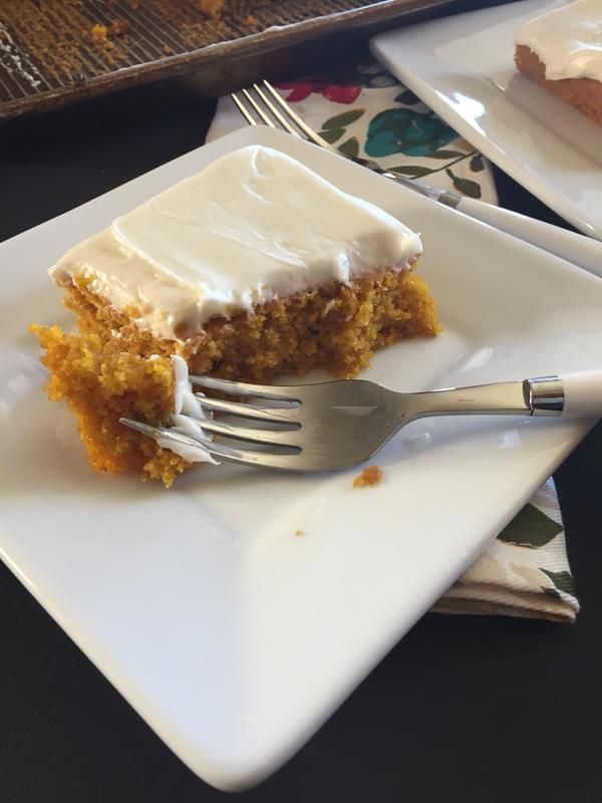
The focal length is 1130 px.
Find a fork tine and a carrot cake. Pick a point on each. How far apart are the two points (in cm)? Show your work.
Fork tine: at (220, 448), depth ≈ 25.8 cm
Carrot cake: at (225, 299), depth ≈ 26.9 cm
Gap in the image plane ≈ 3.5 cm
Depth gap = 26.9 − 25.8 = 1.1 cm
Total distance = √(gap in the image plane² + depth gap²) = √(3.5² + 1.1²) = 3.7 cm
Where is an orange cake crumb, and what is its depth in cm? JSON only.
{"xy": [110, 399], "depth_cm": 25.4}
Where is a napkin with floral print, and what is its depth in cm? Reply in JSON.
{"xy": [447, 167], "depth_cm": 36.2}
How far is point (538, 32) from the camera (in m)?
0.377
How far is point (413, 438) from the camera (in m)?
0.263
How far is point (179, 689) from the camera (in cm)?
21.6
